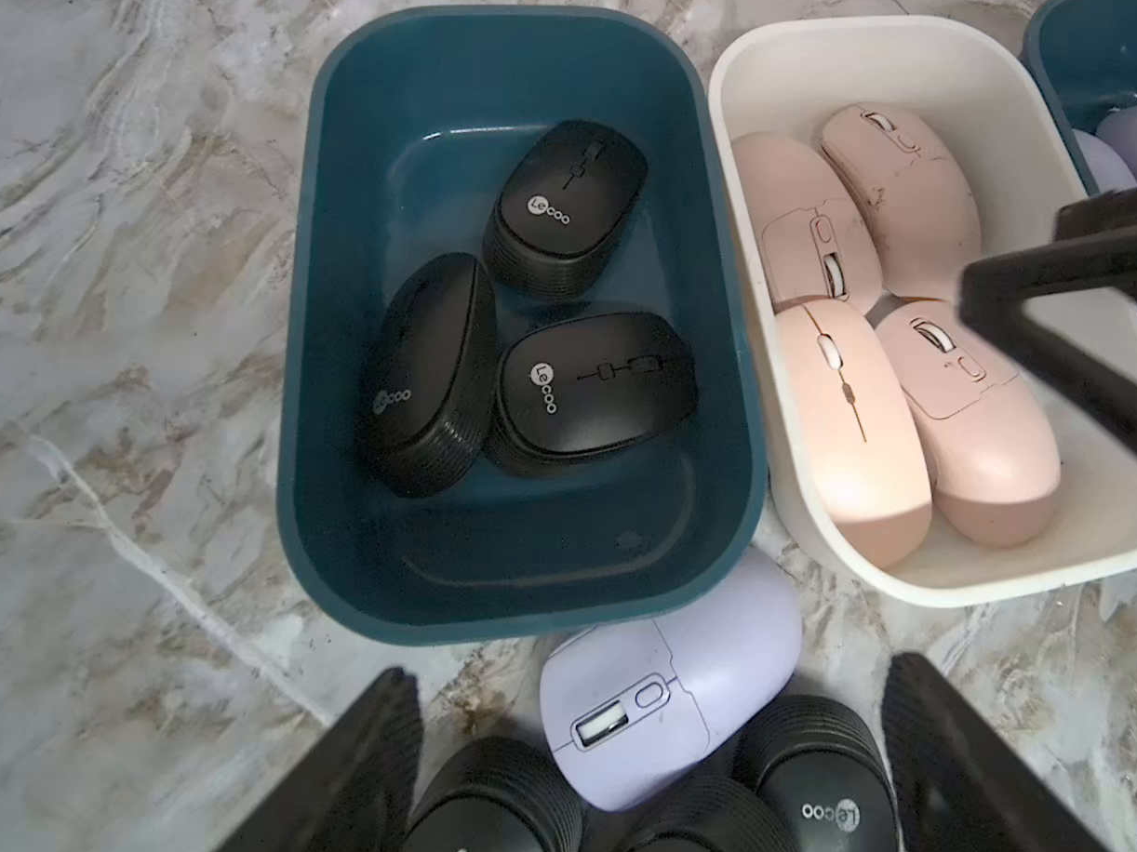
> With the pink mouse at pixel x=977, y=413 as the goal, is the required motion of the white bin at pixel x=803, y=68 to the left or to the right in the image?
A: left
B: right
B
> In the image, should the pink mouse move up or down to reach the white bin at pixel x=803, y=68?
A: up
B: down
A
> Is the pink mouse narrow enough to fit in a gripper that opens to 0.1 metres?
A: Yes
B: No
A
